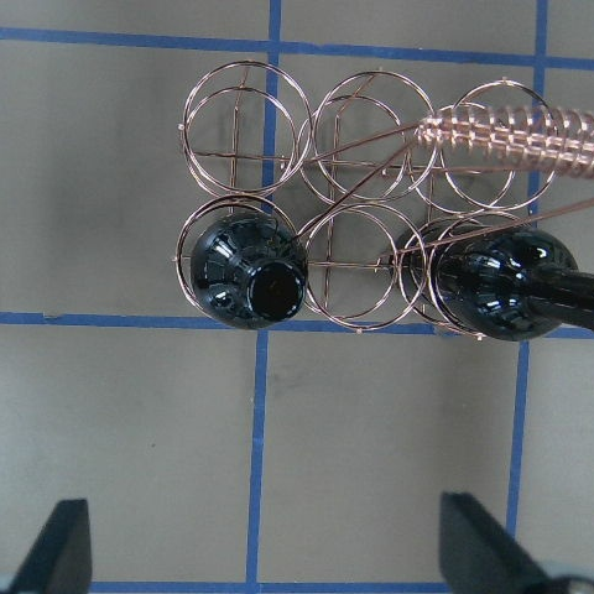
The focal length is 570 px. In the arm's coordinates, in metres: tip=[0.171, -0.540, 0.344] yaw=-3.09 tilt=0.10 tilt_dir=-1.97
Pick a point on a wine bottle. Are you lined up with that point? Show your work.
Wine bottle: at (230, 253)
Where the gripper would land: (216, 363)
Error right in the image ≈ 0.002 m
Error up in the image ≈ 0.083 m
Image right, in the arm's axes = (cos(yaw), sin(yaw)) = (cos(-3.09), sin(-3.09)) = (-0.999, -0.052)
Image up, in the arm's axes = (-sin(yaw), cos(yaw)) = (0.052, -0.999)
Move = error right · image right + error up · image up = 0.002 · (-0.999, -0.052) + 0.083 · (0.052, -0.999) = (0.002, -0.083) m
Target = tip + move = (0.171, -0.540) + (0.002, -0.083) = (0.173, -0.623) m
Length of the move = √(0.002² + (-0.083)²) = 0.083 m
Lined up (within 0.02 m)? 0.083 ≥ 0.02, so no
